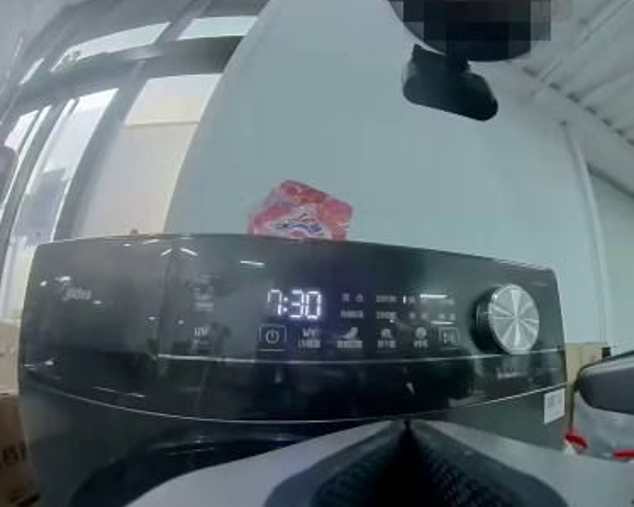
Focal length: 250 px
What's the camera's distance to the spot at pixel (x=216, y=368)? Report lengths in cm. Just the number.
18.0

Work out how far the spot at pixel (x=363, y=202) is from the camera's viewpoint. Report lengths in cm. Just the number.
113.7

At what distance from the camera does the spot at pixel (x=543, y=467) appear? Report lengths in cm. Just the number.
3.8

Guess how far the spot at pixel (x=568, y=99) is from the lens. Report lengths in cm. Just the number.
139.2

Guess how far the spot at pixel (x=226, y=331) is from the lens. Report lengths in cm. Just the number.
18.9

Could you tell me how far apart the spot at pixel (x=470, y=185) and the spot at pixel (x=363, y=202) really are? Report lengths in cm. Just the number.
61.1

